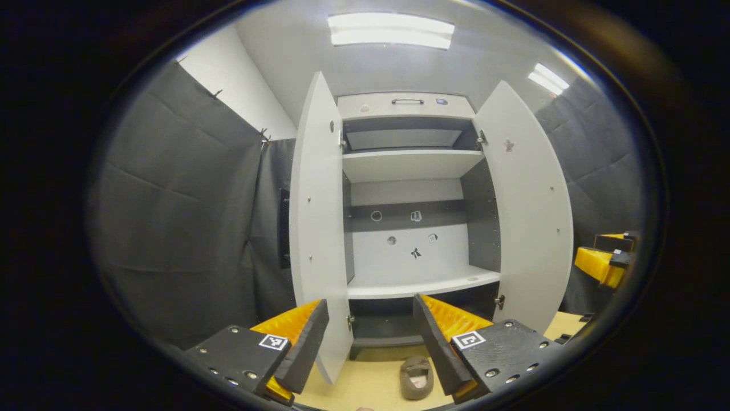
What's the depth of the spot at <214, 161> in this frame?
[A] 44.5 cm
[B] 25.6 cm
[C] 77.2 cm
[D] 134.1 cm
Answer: C
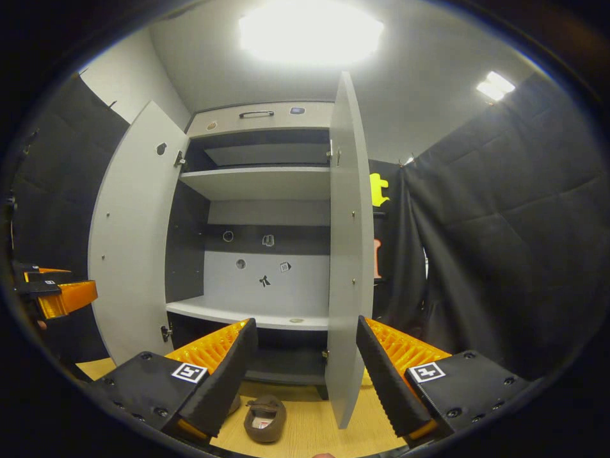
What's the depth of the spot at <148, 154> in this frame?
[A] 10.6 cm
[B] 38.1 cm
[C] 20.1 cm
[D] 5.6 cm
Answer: B
